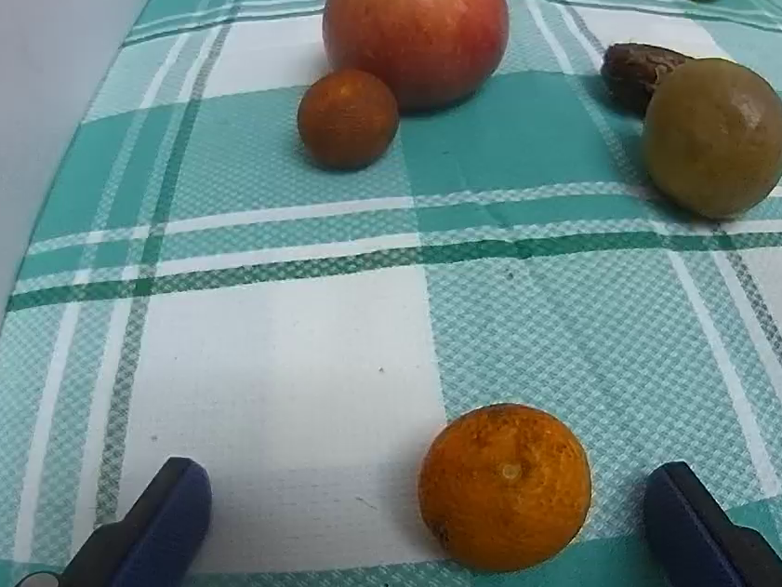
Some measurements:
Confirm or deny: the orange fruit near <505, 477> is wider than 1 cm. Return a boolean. true
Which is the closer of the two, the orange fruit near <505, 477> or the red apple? orange fruit
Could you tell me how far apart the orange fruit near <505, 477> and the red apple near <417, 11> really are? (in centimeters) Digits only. 13.8
